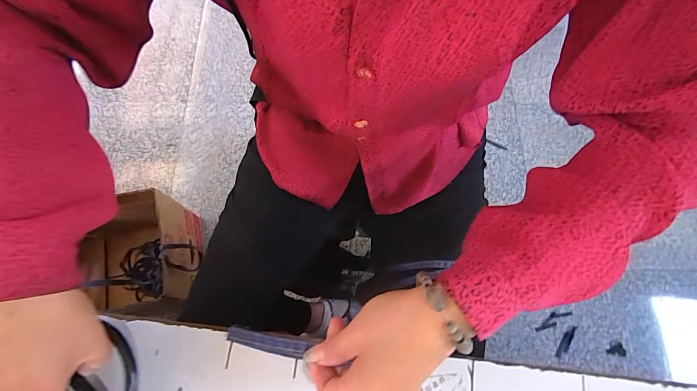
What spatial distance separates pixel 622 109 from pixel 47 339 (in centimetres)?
40.7

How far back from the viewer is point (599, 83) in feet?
0.810

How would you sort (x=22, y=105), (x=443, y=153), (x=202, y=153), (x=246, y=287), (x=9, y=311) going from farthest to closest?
(x=202, y=153) > (x=246, y=287) > (x=443, y=153) > (x=22, y=105) > (x=9, y=311)

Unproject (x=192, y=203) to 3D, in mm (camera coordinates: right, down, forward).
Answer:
(-513, 27, 1141)

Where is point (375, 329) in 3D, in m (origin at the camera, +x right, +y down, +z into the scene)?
(0.018, 0.089, 0.230)

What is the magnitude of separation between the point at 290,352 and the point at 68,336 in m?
0.154

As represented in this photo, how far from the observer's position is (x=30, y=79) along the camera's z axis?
24.3cm

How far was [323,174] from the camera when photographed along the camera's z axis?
503mm

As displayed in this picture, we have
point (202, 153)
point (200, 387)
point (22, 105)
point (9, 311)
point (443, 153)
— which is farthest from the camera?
point (202, 153)

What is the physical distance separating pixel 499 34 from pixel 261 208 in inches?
17.37

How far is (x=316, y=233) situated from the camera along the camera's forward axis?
2.001 ft

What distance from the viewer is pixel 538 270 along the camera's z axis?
0.213 m

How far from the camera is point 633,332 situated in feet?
3.340

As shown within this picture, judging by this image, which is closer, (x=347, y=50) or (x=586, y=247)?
(x=586, y=247)

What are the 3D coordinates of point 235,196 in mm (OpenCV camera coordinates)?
(-189, 2, 578)

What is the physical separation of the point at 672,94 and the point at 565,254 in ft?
0.371

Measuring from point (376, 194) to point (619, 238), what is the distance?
12.76 inches

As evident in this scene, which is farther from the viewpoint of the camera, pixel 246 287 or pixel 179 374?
pixel 246 287

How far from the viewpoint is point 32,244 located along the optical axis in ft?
0.719

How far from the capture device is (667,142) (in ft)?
0.744

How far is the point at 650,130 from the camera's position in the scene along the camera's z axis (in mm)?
233

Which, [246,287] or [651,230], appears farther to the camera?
[246,287]

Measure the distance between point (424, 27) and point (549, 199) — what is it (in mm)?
149
